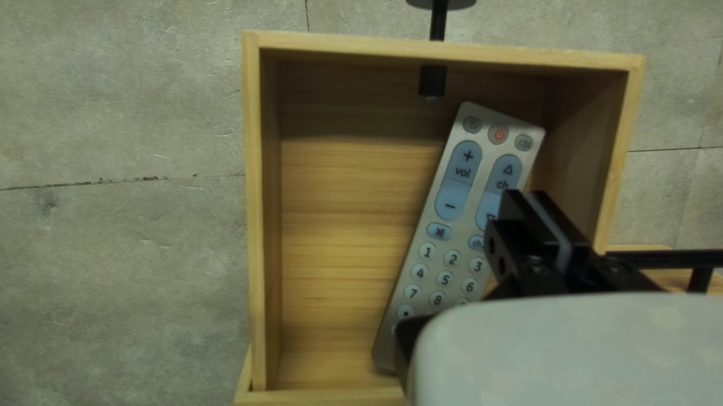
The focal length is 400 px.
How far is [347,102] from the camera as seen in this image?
0.211 m

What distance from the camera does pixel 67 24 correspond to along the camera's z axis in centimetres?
26.7

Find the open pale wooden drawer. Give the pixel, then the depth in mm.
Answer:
(257,198), 161 mm

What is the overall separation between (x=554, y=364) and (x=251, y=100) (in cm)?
12.7

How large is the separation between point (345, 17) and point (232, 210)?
0.543ft

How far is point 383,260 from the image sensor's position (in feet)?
0.780

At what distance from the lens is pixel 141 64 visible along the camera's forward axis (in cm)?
27.8

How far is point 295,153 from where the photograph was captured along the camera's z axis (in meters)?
0.217

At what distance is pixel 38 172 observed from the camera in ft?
0.973

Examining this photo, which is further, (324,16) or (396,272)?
(324,16)

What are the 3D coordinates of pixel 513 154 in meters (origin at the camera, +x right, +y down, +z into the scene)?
(0.078, -0.025, 0.206)

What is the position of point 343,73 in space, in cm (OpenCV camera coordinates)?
(-0.9, -6.7, 20.6)

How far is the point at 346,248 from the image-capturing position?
0.234 meters

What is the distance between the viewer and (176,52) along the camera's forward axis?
277 mm

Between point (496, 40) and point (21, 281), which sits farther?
point (21, 281)

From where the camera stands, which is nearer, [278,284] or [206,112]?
[278,284]

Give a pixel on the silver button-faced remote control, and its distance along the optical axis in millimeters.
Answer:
[458,225], 213 millimeters

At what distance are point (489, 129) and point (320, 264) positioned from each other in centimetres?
12.0

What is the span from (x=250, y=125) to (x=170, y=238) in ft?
0.685
